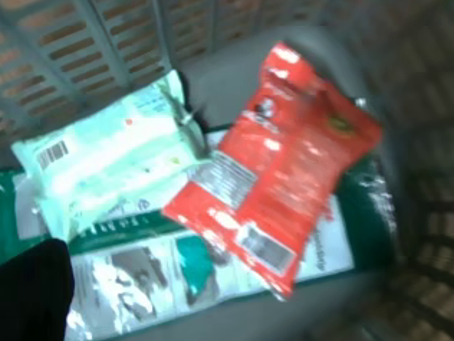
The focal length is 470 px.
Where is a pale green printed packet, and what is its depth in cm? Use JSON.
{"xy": [105, 158], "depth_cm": 33.6}
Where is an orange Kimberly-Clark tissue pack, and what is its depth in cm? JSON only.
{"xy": [249, 202], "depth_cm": 34.6}
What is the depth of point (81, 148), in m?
0.34
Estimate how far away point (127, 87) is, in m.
0.36
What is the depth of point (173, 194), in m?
0.36
